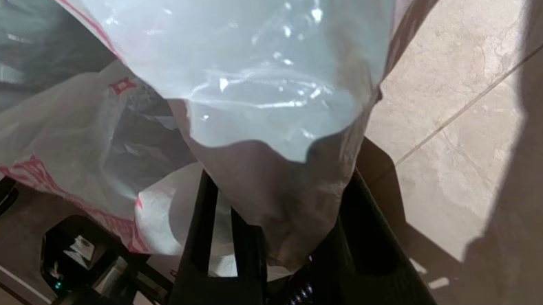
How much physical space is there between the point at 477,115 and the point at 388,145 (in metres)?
0.102

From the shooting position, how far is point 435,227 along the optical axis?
22.08 inches

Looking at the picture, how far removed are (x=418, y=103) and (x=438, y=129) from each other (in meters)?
0.038

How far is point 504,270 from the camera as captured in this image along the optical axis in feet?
1.815

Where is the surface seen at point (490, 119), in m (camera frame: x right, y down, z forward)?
(0.207, -0.031, 0.433)

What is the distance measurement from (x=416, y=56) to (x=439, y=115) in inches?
2.80

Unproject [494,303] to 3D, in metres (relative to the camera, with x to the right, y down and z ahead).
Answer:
(0.293, 0.201, 0.598)

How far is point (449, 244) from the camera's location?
1.868ft

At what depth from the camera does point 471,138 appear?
0.454 metres

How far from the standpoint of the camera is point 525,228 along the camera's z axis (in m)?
0.499

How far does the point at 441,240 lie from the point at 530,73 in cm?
25.5

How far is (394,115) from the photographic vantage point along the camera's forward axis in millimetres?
472

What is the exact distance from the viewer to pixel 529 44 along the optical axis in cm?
37.3

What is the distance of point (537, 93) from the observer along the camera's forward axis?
1.299ft

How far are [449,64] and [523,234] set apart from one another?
0.750 ft

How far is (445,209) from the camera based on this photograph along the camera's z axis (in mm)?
532

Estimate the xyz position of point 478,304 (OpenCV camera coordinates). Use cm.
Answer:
(28.1, 20.9, 61.7)

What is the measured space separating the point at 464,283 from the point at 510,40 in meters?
0.357
